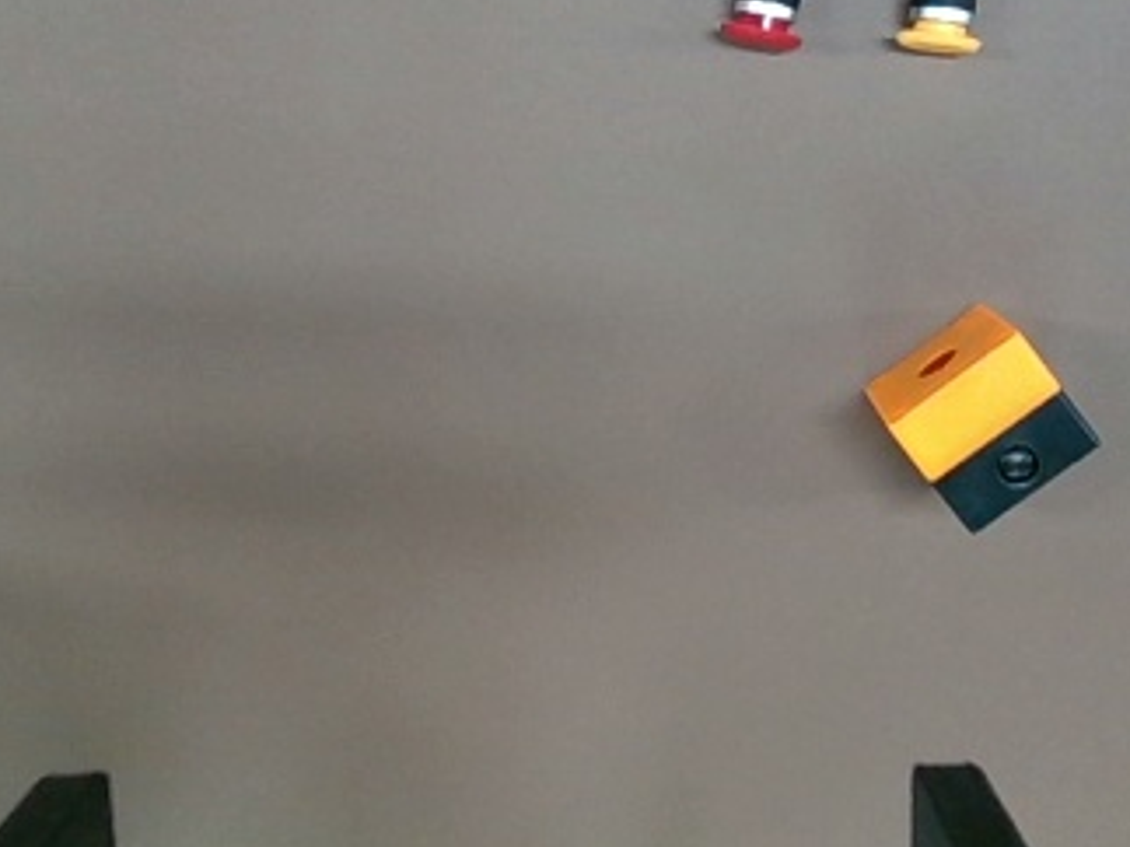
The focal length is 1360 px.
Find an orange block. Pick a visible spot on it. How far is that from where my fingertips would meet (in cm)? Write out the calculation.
Where the fingertips would meet: at (513, 792), depth ≈ 16.4 cm
Orange block: at (970, 379), depth ≈ 59.6 cm
Ahead = object depth - fingertip depth = 59.6 - 16.4 = 43.2 cm
Right of the fingertips ≈ 17.3 cm
Down from the fingertips ≈ -2.4 cm
Straight-line distance = sqrt(ahead^2 + right^2 + down^2) = sqrt(43.2^2 + 17.3^2 + (-2.4)^2) = 46.6 cm
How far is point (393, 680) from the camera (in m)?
0.71
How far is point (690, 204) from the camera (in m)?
0.66
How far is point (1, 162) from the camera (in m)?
0.67
